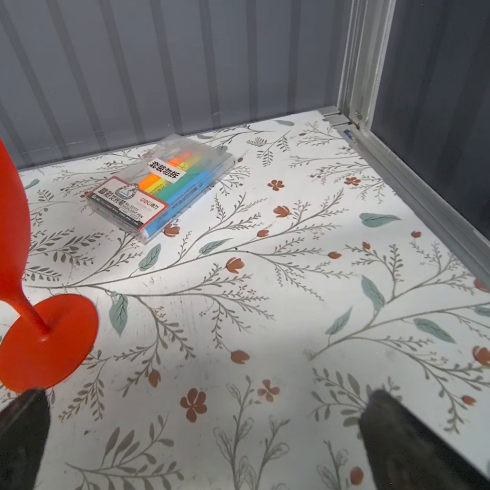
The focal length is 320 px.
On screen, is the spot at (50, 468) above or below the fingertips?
The spot at (50, 468) appears below the fingertips in the photo.
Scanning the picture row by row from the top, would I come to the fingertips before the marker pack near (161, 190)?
No.
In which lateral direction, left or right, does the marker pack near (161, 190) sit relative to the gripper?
That's left.
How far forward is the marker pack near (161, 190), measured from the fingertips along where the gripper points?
248 mm.
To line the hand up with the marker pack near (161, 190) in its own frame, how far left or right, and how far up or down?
Go 42 mm left and 32 mm down.
